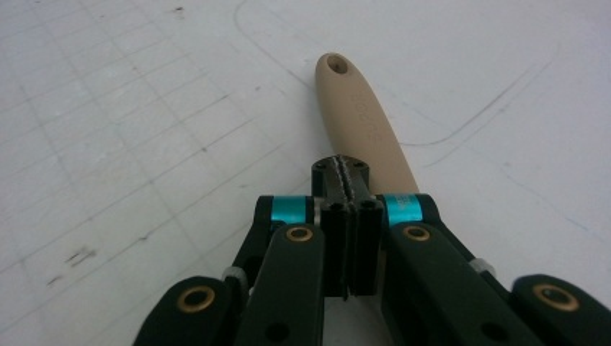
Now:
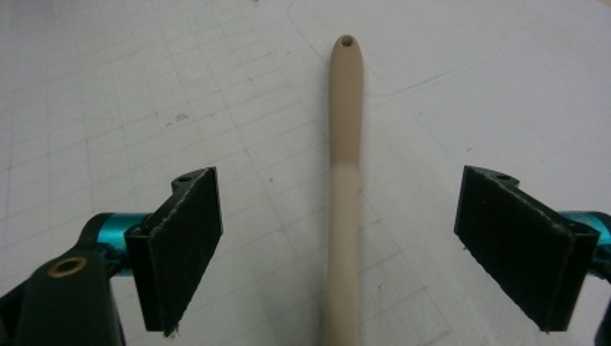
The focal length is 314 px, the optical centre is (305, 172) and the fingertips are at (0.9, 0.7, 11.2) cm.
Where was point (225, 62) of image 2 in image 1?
[150, 123]
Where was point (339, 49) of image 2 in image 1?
[332, 78]
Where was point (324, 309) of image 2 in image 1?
out of view
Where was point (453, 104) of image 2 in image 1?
[544, 140]
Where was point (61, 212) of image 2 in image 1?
out of view
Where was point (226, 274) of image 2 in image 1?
out of view
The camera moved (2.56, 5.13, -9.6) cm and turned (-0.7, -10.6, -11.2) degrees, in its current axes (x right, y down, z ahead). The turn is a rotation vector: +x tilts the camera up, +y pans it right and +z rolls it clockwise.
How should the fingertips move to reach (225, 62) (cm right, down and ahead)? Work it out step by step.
Same point in image 1: (150, 123)
Lens distortion: small
With the camera's turn undone = (150, 123) rotated by (0.7, 10.6, 11.2) degrees = (228, 101)
Shift in y = 101 - 62 = 39 px
Pixels from centre = 101 - 172 = -71 px
Depth = (focal length * move down - pixels from centre * move ahead) / shift = (314 * 5.13 - (-71) * (-9.6)) / 39 = (1610.82 - 681.6) / 39 = 929.22 / 39 = 23.8 cm
Right of the camera = (x - centre x) * depth / focal length = (225 - 305) * 23.8 / 314 = -6.1 cm
Down from the camera = (y - centre y) * depth / focal length = (62 - 172) * 23.8 / 314 = -8.3 cm
From the fingertips = (right, down, depth) - fingertips = (-6.1, -8.3, 23.8) - (0.9, 0.7, 11.2) = (-7.0, -9.0, 12.6) cm
Between the fingers? no
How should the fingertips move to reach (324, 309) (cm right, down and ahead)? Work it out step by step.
Same point in image 1: out of view, so can't triangulate
Depth by eye ≈ 14.3 cm
Right of the camera = (x - centre x) * depth / focal length = (324 - 305) * 14.3 / 314 = 0.9 cm
Down from the camera = (y - centre y) * depth / focal length = (309 - 172) * 14.3 / 314 = 6.2 cm
From the fingertips = (right, down, depth) - fingertips = (0.9, 6.2, 14.3) - (0.9, 0.7, 11.2) = (0.0, 5.5, 3.1) cm
Between the fingers? no
